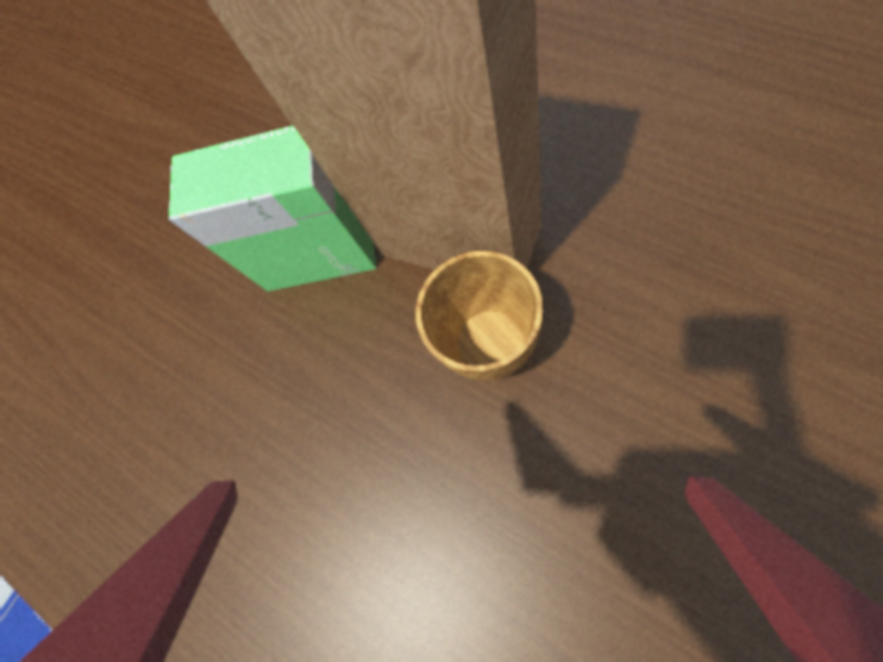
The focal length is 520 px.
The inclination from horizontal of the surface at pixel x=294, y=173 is 0°.
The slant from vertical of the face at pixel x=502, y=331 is 90°.
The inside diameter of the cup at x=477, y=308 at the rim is 5cm.
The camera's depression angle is 69°.
